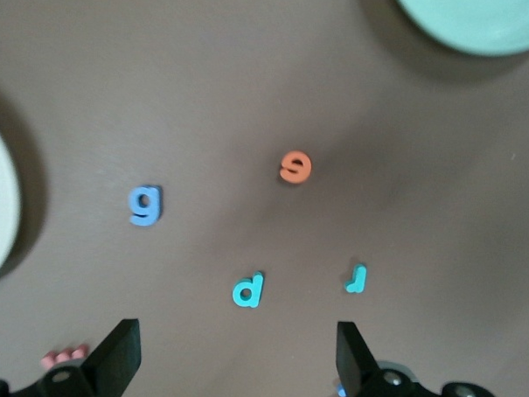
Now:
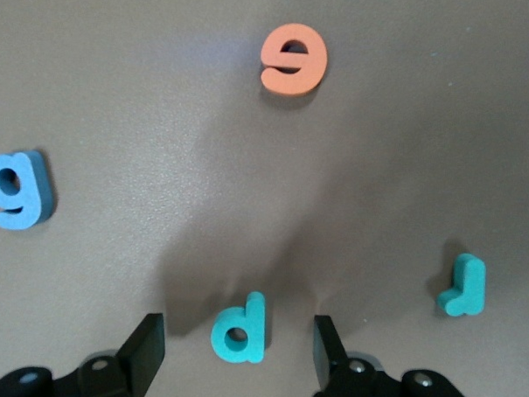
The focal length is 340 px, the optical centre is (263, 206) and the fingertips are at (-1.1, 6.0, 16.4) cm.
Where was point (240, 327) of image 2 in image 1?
[248, 288]
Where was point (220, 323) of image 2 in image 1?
[239, 285]
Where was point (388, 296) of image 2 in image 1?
[321, 280]
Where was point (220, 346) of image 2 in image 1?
[237, 297]
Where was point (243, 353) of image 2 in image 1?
[248, 302]
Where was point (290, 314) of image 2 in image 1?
[274, 284]
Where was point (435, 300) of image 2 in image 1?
[343, 284]
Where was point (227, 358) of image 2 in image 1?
[239, 304]
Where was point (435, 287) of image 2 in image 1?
[343, 278]
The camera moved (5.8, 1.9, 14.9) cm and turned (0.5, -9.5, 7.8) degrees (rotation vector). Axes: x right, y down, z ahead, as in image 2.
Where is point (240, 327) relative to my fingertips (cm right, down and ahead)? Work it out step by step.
Match in image 1: (248, 288)
Lens distortion: small
Without the rotation = (248, 288) rotated by (-0.5, 9.5, -7.8) degrees = (316, 289)
Parallax in x = 316 - 240 = 76 px
Pixels from centre = 316 - 263 = 53 px
Depth = (focal length * move right - pixels from centre * move ahead) / parallax = (340 * 5.8 - 53 * 14.9) / 76 = (1972 - 789.7) / 76 = 1182.3 / 76 = 15.6 cm
Right of the camera = (x - centre x) * depth / focal length = (240 - 263) * 15.6 / 340 = -1.1 cm
Down from the camera = (y - centre y) * depth / focal length = (327 - 206) * 15.6 / 340 = 5.6 cm
From the fingertips = (right, down, depth) - fingertips = (-1.1, 5.6, 15.6) - (-1.1, 6.0, 16.4) = (0.0, -0.4, -0.8) cm
Is that point where the fingertips would close? yes
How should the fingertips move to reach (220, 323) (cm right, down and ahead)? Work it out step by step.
Match in image 1: (239, 285)
Lens distortion: small
Without the rotation = (239, 285) rotated by (-0.5, 9.5, -7.8) degrees = (307, 287)
Parallax in x = 307 - 220 = 87 px
Pixels from centre = 307 - 263 = 44 px
Depth = (focal length * move right - pixels from centre * move ahead) / parallax = (340 * 5.8 - 44 * 14.9) / 87 = (1972 - 655.6) / 87 = 1316.4 / 87 = 15.1 cm
Right of the camera = (x - centre x) * depth / focal length = (220 - 263) * 15.1 / 340 = -1.9 cm
Down from the camera = (y - centre y) * depth / focal length = (323 - 206) * 15.1 / 340 = 5.2 cm
From the fingertips = (right, down, depth) - fingertips = (-1.9, 5.2, 15.1) - (-1.1, 6.0, 16.4) = (-0.8, -0.8, -1.3) cm
Is that point where the fingertips would close? yes
